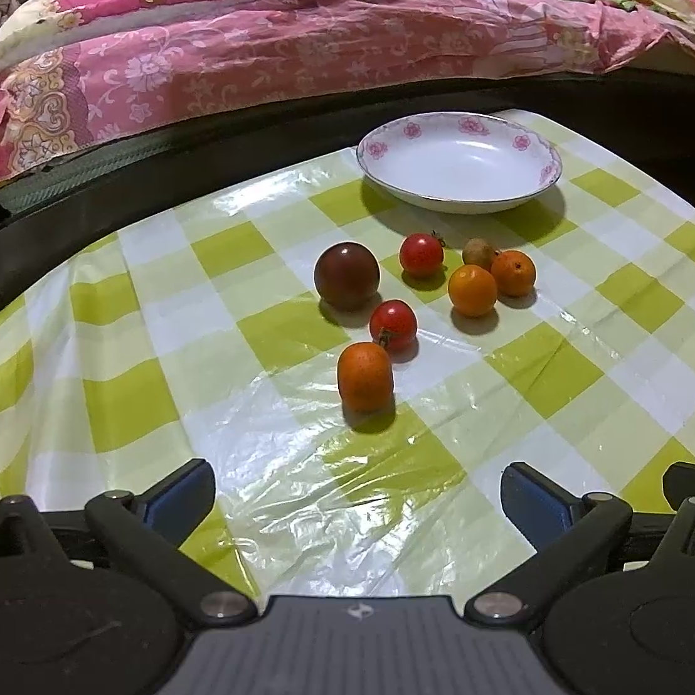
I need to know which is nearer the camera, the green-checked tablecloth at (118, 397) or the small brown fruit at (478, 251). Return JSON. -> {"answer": "green-checked tablecloth"}
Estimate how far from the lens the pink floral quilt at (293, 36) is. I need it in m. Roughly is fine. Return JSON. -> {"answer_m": 0.37}
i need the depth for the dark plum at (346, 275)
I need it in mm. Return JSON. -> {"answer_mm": 288}
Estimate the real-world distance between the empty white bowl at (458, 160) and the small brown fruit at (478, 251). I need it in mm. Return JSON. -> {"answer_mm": 164}
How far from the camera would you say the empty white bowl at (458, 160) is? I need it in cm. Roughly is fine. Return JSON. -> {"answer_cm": 42}
